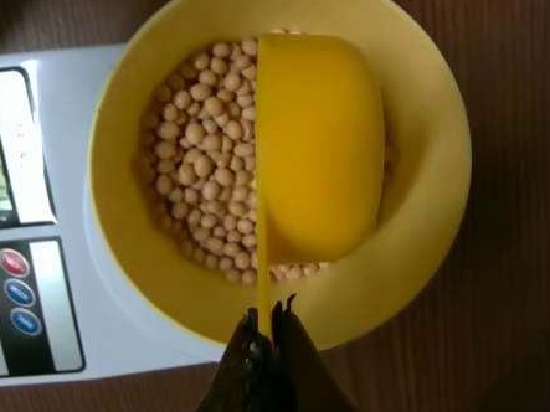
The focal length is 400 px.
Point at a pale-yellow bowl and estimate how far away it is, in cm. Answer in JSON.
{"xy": [353, 295], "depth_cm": 15.4}
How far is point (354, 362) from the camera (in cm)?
23.6
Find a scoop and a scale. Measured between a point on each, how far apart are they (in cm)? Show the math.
Scoop: pixel (319, 125), depth ≈ 9.1 cm
Scale: pixel (55, 322), depth ≈ 19.0 cm
Difference across the image ≈ 13.2 cm
Depth difference = 19.0 - 9.1 = 9.9 cm
Total distance = sqrt(difference across the image^2 + depth difference^2) = sqrt(13.2^2 + 9.9^2) = 16.5 cm
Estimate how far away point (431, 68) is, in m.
0.134
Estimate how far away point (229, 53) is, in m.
0.152
